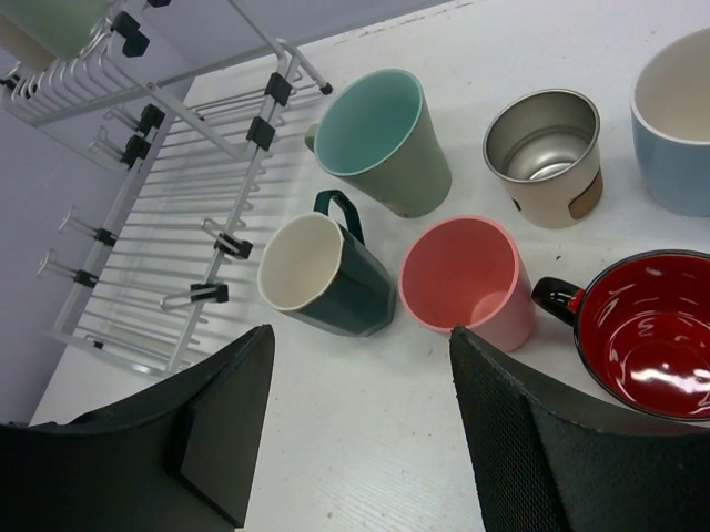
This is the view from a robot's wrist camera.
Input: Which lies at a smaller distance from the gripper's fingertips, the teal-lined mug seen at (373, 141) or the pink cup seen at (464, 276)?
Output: The pink cup.
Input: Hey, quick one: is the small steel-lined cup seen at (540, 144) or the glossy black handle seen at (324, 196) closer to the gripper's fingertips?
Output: The glossy black handle.
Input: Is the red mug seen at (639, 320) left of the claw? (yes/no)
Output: No.
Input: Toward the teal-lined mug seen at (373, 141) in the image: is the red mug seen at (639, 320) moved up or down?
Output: Up.
